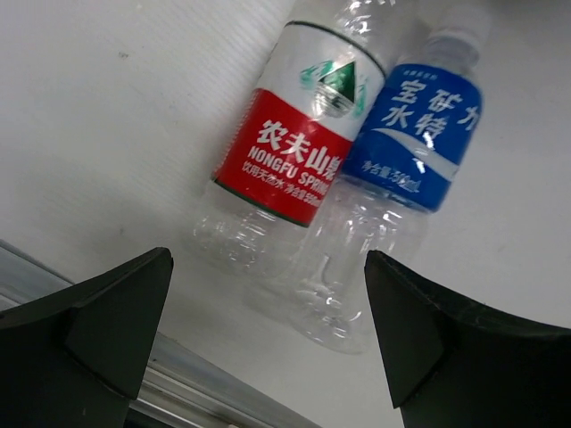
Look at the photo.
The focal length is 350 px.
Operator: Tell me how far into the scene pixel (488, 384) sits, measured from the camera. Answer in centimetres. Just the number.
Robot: 6.2
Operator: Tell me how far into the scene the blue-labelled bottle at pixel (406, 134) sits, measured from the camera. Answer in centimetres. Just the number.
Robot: 18.2
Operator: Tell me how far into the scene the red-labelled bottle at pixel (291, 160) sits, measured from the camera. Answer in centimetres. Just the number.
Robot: 17.0
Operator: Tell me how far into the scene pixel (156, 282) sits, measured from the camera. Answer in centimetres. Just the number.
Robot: 13.4
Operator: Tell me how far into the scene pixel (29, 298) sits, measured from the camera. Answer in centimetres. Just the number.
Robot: 22.2
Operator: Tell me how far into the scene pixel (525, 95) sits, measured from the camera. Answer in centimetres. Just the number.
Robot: 25.4
